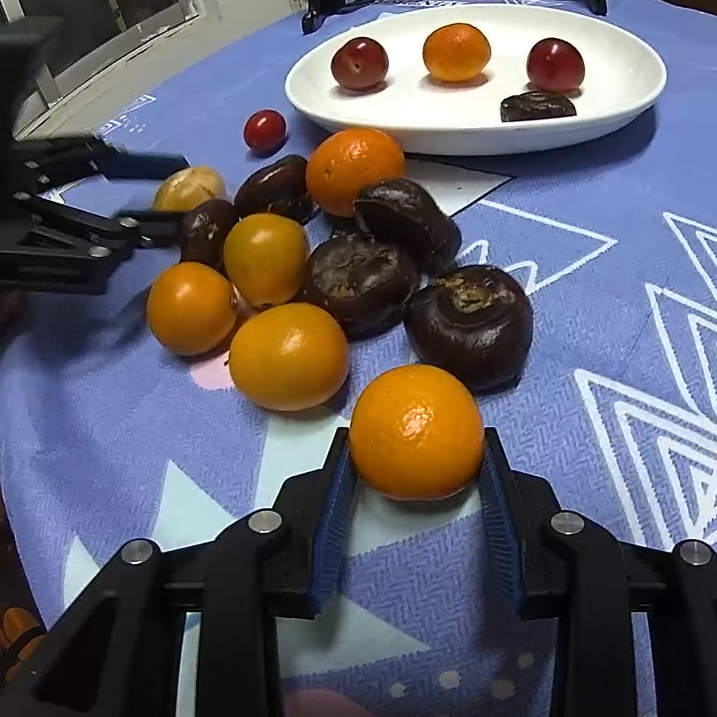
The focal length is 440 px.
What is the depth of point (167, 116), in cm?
34.9
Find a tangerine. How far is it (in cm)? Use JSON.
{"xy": [416, 431], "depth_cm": 10.1}
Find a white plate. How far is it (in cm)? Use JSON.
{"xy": [621, 113], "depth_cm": 17.4}
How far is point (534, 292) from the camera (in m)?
0.161
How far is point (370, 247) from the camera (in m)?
0.157
